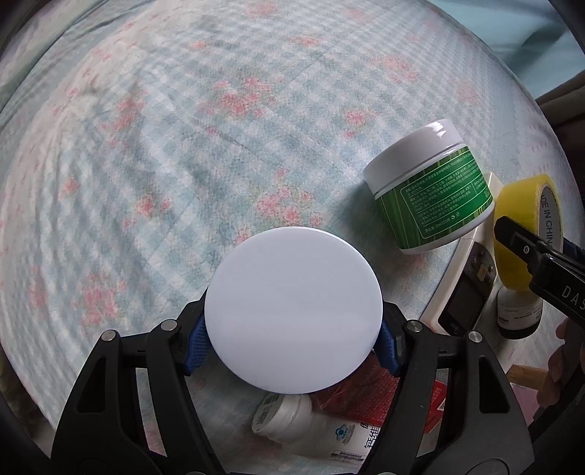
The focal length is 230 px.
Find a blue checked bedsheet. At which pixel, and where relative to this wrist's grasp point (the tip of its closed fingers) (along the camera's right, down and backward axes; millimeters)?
[182,164], offset (-73, -75, -4)

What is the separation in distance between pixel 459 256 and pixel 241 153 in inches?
6.88

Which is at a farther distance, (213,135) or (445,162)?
(213,135)

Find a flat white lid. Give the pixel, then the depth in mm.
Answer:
(292, 292), 78 mm

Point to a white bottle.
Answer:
[292, 420]

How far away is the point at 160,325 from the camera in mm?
70

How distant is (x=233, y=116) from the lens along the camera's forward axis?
0.468ft

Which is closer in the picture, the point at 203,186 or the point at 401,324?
the point at 401,324

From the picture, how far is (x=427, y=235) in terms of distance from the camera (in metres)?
0.095

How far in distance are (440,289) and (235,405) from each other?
165 mm

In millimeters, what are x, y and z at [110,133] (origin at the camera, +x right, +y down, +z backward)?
(-153, -76, -131)

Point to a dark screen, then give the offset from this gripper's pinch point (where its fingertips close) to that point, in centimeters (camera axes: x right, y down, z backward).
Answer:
[467,292], offset (13.1, 1.6, 0.5)

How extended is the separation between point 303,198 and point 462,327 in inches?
6.08

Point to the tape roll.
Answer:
(519, 204)

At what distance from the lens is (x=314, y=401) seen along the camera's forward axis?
3.75 inches

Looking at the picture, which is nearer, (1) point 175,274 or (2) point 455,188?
(2) point 455,188

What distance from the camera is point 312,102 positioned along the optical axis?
0.149m

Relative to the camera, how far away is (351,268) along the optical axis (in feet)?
0.266

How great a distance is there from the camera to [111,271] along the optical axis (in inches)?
4.59

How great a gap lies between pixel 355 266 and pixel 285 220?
0.063 metres

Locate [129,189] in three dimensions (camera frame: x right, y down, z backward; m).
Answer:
(-0.115, -0.025, -0.127)

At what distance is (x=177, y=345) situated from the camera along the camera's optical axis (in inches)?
2.57

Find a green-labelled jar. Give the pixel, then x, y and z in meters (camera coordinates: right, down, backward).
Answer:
(431, 197), at (0.064, -0.012, -0.089)
